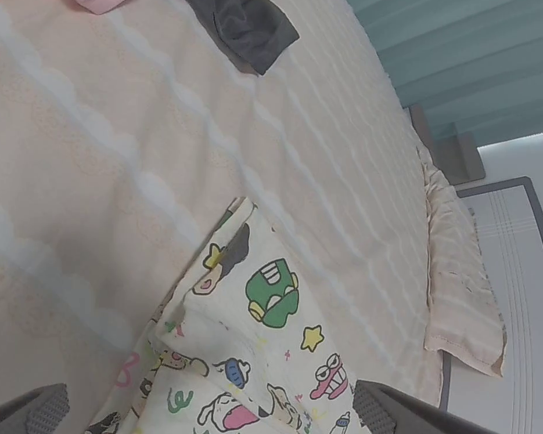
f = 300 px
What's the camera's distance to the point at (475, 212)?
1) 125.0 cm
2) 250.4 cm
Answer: 1)
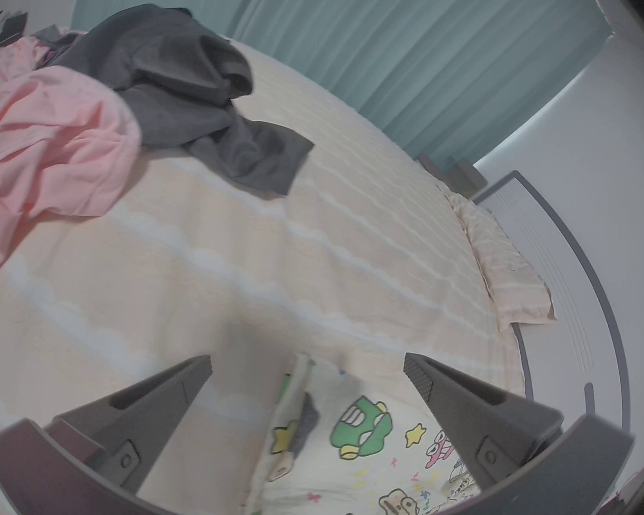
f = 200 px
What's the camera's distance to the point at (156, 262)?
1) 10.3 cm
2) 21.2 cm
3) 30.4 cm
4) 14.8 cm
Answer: 1)
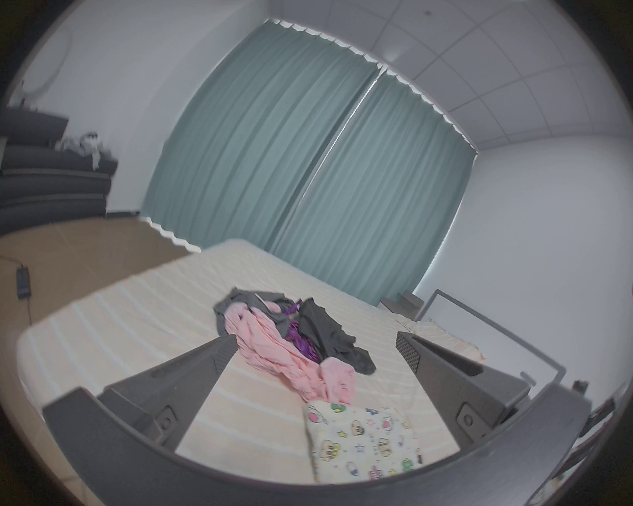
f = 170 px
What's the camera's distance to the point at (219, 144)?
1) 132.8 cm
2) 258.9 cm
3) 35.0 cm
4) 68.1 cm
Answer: 1)
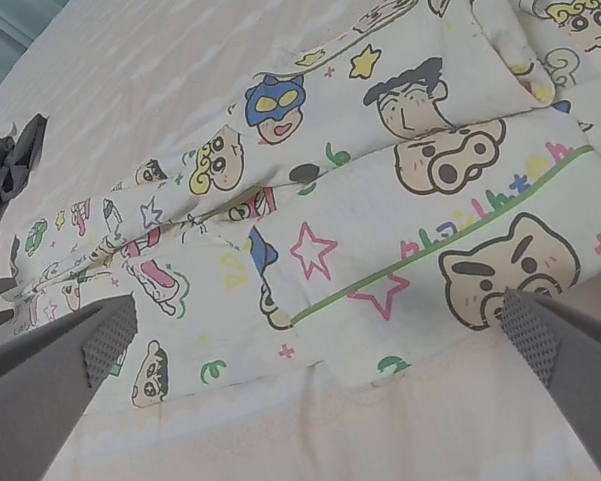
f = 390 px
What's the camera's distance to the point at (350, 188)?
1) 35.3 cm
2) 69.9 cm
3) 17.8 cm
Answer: 3)
